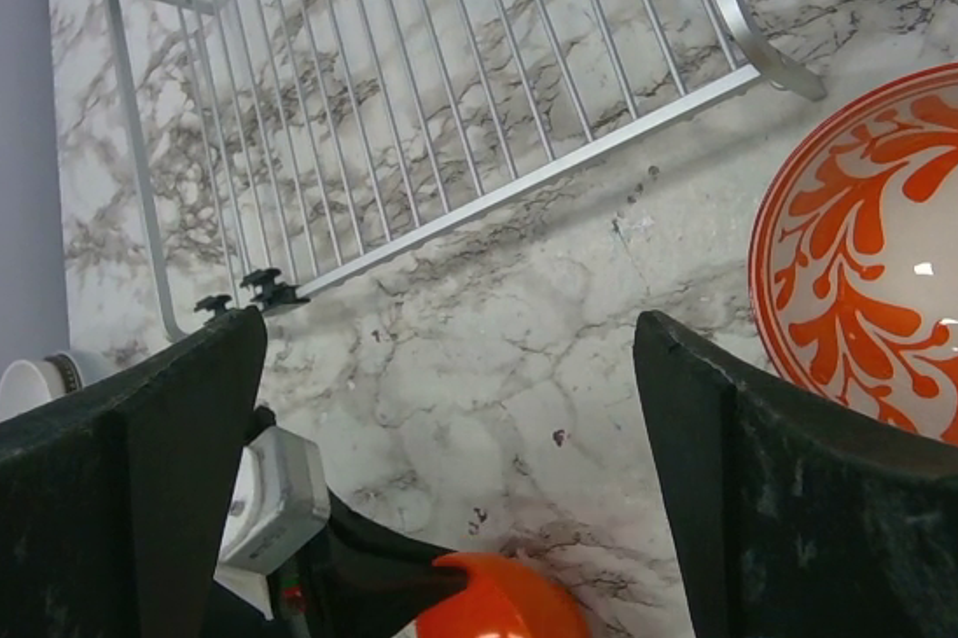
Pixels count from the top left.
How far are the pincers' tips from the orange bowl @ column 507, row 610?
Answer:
28 cm
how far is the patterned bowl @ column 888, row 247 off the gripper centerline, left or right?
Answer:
14 cm to the right
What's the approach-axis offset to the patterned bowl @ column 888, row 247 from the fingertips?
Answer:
6 cm
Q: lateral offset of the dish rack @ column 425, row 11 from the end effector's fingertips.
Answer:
2 cm to the left
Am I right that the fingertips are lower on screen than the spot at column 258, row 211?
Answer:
yes
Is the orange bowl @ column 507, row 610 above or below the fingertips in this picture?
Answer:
below
